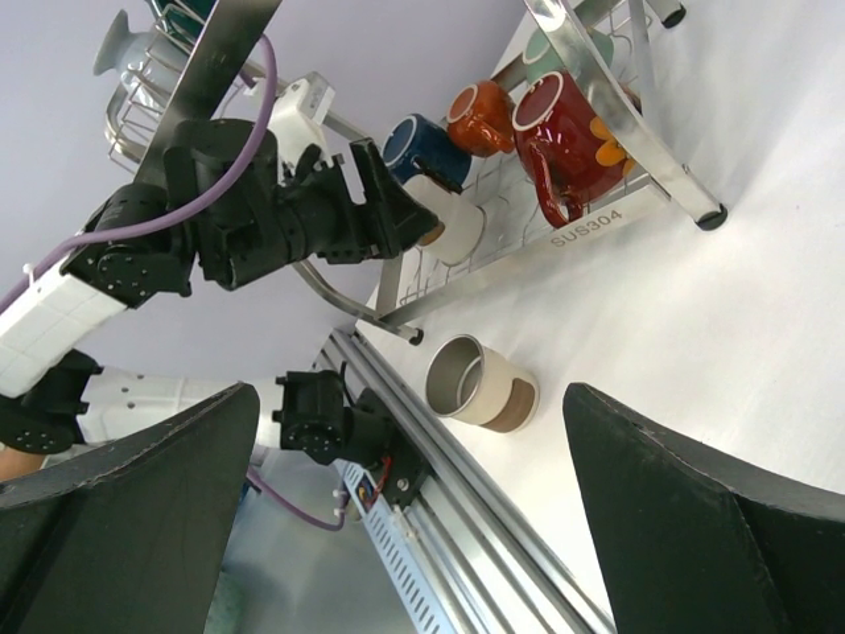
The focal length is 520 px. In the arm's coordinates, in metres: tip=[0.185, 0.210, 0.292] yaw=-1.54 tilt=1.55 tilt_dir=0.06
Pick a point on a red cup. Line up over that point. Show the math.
Red cup: at (559, 145)
Going straight down, the gripper lands at: (784, 553)
Offset right in the image ≈ -0.010 m
Offset up in the image ≈ 0.294 m
Image right, in the arm's axes = (cos(yaw), sin(yaw)) = (cos(-1.54), sin(-1.54)) = (0.031, -1.000)
Image up, in the arm's axes = (-sin(yaw), cos(yaw)) = (1.000, 0.031)
Move = offset right * image right + offset up * image up = -0.010 * (0.031, -1.000) + 0.294 * (1.000, 0.031) = (0.294, 0.019) m
Target = tip + move = (0.185, 0.210) + (0.294, 0.019) = (0.479, 0.229) m
Length of the move = sqrt(0.294^2 + 0.019^2) = 0.295 m
Lined up before moving (within 0.02 m)? 0.295 >= 0.02, so no
